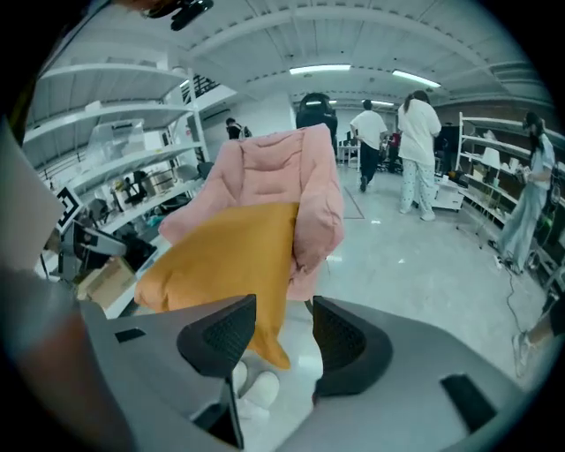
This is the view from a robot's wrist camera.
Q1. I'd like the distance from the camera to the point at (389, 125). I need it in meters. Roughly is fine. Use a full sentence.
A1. In camera coordinates, the point at (389, 125) has a depth of 3.44 m.

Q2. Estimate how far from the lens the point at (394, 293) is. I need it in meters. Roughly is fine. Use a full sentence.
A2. Looking through the camera, the point at (394, 293) is about 0.61 m away.

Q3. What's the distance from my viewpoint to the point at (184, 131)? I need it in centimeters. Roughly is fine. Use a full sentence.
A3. The distance between the lens and the point at (184, 131) is 120 cm.

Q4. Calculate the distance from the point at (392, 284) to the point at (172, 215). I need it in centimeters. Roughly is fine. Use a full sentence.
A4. The vector from the point at (392, 284) to the point at (172, 215) has a length of 120 cm.

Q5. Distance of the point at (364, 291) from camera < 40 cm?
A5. no

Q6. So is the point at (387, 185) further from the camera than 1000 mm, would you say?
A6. yes

